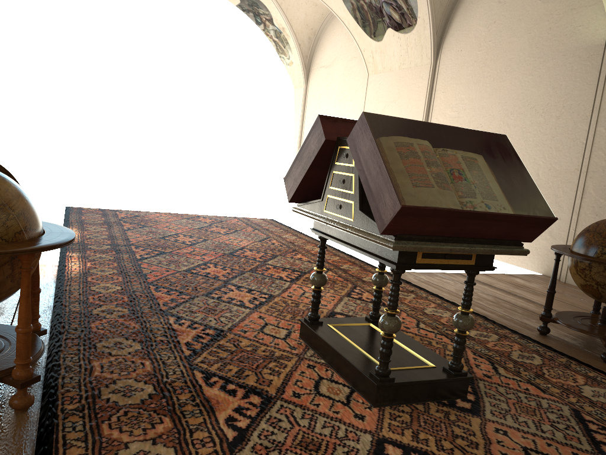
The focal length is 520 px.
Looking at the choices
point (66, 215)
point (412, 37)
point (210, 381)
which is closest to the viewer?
point (210, 381)

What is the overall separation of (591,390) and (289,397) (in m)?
2.58

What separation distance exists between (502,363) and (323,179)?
231 centimetres

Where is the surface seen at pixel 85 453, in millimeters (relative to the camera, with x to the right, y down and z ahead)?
(-1110, 1099, 2678)

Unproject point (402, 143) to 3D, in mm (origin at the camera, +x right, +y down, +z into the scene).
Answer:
(639, -607, 3381)

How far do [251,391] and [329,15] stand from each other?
1694 cm

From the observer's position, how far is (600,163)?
28.1ft

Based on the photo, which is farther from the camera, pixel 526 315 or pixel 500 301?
pixel 500 301

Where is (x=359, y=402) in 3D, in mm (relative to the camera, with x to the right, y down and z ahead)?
(388, 1127, 3599)

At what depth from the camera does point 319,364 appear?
4.19 meters

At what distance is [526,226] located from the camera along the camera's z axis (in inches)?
137

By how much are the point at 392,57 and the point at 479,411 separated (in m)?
12.2

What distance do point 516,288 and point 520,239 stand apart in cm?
489

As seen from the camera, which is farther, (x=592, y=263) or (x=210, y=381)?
(x=592, y=263)

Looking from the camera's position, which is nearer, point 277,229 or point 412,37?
point 277,229

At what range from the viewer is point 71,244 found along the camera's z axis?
24.3 ft

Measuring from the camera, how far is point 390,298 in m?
3.51

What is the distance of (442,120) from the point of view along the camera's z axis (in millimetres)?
12459

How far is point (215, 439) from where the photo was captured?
2949 mm

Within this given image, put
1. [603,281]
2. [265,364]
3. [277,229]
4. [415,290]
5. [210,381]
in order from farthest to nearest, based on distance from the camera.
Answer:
[277,229]
[415,290]
[603,281]
[265,364]
[210,381]

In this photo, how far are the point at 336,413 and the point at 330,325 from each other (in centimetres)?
125

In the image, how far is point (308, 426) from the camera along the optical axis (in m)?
3.20

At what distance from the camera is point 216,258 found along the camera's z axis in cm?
766
